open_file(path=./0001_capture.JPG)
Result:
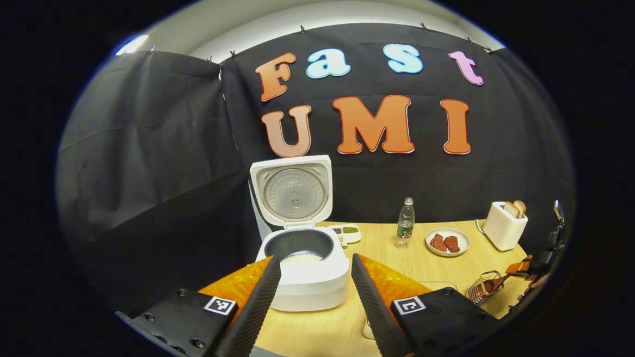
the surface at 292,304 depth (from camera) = 31.7 cm
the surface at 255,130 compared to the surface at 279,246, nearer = The surface at 279,246
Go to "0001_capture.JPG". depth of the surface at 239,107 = 101.8 cm
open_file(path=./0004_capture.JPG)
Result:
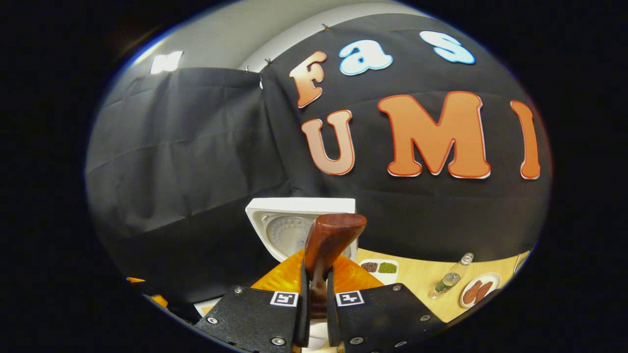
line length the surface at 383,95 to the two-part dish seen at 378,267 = 69.8 cm
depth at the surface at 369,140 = 53.0 cm
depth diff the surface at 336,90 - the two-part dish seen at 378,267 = 9.0 cm
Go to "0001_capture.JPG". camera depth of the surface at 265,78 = 88.9 cm
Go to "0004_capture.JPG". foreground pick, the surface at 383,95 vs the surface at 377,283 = The surface at 377,283
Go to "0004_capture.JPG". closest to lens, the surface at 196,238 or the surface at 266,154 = The surface at 196,238
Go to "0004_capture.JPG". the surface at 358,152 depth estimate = 57.8 cm
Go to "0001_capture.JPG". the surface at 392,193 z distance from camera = 77.3 cm
